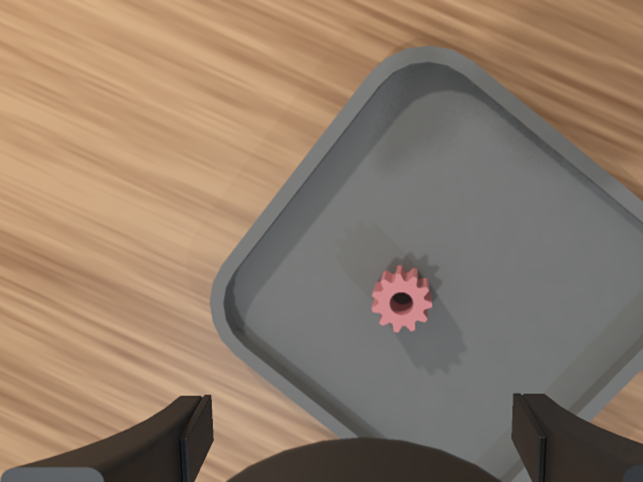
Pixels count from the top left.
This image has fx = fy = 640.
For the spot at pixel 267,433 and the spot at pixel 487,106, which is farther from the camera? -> the spot at pixel 267,433
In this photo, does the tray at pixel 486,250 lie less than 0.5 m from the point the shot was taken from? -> yes
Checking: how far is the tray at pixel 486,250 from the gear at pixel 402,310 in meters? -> 0.047 m
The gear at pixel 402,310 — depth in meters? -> 0.286 m
